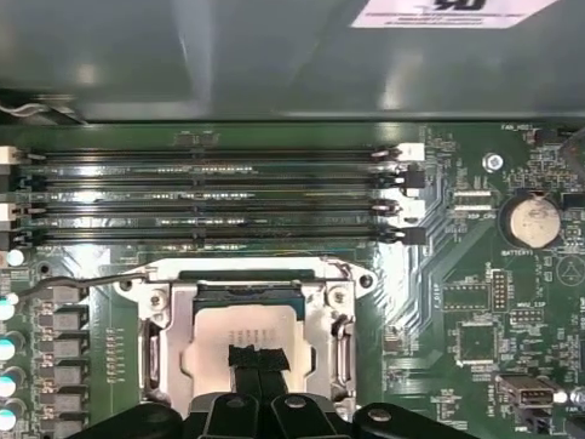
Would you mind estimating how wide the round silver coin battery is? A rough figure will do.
0.02 m.

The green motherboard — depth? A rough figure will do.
0.19 m.

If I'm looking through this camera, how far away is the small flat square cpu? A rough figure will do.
0.18 m.

